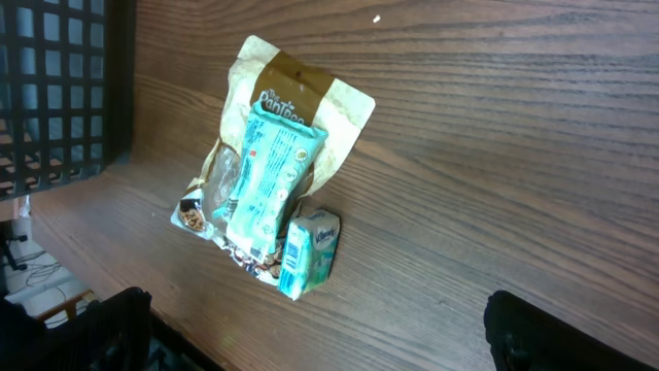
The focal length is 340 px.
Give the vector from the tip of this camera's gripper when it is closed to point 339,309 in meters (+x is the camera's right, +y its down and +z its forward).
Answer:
(0.013, 0.096, 0.253)

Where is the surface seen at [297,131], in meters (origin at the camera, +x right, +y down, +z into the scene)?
(-0.026, -0.047, 0.297)

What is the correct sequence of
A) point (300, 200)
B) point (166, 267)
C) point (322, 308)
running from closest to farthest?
1. point (300, 200)
2. point (322, 308)
3. point (166, 267)

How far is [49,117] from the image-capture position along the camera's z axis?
1.221ft

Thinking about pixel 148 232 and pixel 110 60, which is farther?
pixel 148 232

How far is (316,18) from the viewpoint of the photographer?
304mm

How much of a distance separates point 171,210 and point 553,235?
17.35 inches

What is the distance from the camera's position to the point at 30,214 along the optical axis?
2.393 ft

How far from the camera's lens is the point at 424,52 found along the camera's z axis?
0.861 feet

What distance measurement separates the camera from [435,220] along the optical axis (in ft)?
0.922

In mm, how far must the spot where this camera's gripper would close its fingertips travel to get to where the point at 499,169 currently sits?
208

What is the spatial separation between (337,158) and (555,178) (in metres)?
0.172

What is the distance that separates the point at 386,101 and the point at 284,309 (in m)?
0.259

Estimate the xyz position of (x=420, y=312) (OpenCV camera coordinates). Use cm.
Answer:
(8.5, 11.7, 30.1)

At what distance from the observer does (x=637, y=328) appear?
0.735 ft

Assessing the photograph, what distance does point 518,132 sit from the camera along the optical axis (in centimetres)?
24.0

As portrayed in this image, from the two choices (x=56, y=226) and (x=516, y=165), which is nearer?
(x=516, y=165)

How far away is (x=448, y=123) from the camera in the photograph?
262mm

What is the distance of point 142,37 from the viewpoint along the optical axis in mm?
430

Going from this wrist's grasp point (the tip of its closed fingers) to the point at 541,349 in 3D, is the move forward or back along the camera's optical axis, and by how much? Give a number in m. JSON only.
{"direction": "back", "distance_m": 0.023}

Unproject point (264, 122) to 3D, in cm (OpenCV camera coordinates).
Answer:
(-5.7, -5.6, 30.3)

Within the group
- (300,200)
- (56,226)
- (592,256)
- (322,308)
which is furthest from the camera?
(56,226)

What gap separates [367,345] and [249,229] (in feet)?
0.549

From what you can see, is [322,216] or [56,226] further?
[56,226]

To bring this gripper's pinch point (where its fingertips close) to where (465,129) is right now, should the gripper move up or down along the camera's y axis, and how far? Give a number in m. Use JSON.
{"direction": "up", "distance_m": 0.077}

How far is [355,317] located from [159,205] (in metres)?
0.319
